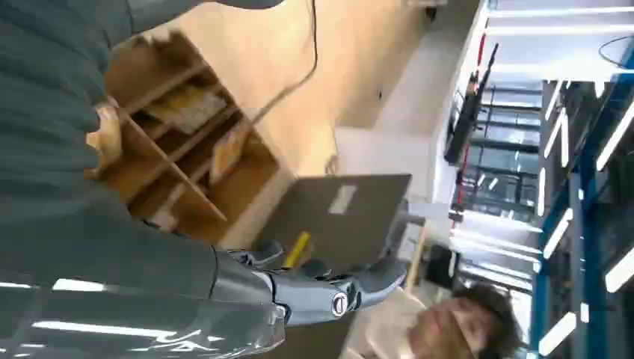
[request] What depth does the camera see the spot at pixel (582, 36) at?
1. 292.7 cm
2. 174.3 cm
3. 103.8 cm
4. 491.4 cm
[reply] 2
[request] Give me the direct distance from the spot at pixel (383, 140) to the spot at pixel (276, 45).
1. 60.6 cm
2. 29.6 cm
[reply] 2
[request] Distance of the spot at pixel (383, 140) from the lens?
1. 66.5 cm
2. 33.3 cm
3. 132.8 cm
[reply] 1
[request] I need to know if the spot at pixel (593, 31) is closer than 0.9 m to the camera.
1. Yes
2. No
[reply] 2
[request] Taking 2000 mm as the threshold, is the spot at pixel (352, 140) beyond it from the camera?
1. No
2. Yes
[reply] 1
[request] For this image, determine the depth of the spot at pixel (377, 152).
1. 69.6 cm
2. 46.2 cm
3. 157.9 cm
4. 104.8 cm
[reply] 1
